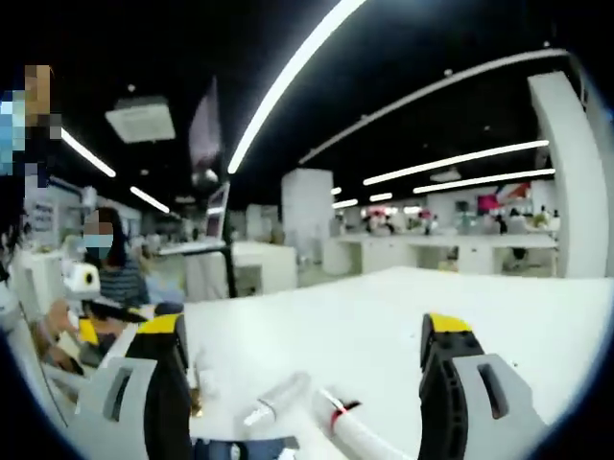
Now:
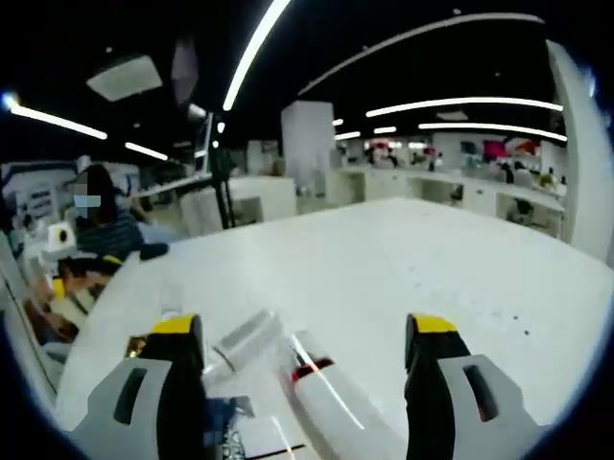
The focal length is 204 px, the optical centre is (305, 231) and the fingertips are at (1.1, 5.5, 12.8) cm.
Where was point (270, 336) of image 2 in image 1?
[304, 389]
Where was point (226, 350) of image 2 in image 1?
[269, 401]
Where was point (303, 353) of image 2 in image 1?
[334, 399]
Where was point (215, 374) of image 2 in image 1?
[263, 419]
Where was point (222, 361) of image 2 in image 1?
[267, 410]
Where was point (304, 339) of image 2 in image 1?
[334, 389]
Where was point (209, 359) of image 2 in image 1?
[253, 407]
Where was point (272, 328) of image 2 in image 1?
[305, 383]
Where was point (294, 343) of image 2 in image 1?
[324, 393]
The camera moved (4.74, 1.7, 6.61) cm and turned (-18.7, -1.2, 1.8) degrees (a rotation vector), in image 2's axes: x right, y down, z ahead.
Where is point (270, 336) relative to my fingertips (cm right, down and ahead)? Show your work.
In image 1: (304, 389)
Lens distortion: too large to triangulate
Depth ~ 19.7 cm
Right of the camera ~ -3.9 cm
Down from the camera ~ 11.4 cm
Offset = (right, down, depth) - fingertips = (-3.9, 11.4, 19.7) - (1.1, 5.5, 12.8) = (-5.0, 5.9, 6.9) cm
Is that point where the fingertips would close? no
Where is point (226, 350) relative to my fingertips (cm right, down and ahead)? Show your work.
In image 1: (269, 401)
Lens distortion: too large to triangulate
Depth ~ 15.8 cm
Right of the camera ~ -7.4 cm
Down from the camera ~ 11.2 cm
Offset = (right, down, depth) - fingertips = (-7.4, 11.2, 15.8) - (1.1, 5.5, 12.8) = (-8.5, 5.7, 3.0) cm
Is that point where the fingertips would close? no
